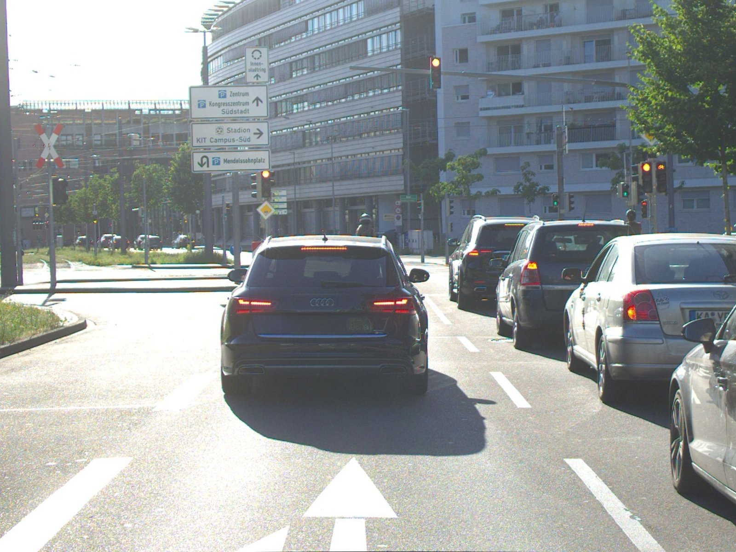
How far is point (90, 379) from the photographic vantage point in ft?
52.2

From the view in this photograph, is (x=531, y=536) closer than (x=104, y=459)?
Yes

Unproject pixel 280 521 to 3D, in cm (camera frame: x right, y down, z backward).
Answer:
(-45, 125, -810)

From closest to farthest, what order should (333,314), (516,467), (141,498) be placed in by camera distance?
1. (141,498)
2. (516,467)
3. (333,314)

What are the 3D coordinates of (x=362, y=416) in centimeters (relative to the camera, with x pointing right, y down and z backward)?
(-5, 111, -1246)

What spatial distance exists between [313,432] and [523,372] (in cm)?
463

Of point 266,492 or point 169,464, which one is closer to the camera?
point 266,492

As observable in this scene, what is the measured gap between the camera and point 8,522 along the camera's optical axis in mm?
8125

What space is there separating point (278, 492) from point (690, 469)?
2.36m

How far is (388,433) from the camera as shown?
37.7 ft

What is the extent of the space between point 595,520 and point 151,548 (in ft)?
7.59

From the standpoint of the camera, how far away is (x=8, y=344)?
20.2 m

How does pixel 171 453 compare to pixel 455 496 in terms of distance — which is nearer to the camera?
pixel 455 496

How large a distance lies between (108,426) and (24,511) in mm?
3613

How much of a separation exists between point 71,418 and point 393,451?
325 cm

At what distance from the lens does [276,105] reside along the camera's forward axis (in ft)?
130

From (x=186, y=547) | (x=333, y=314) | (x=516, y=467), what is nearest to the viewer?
(x=186, y=547)

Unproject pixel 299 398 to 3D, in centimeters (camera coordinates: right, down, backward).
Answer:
(-60, 106, -1369)

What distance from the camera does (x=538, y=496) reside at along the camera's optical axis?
8.97m

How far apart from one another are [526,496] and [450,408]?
4137mm

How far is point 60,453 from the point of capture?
34.4 ft

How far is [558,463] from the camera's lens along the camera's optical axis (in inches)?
398

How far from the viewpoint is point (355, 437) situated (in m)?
11.3
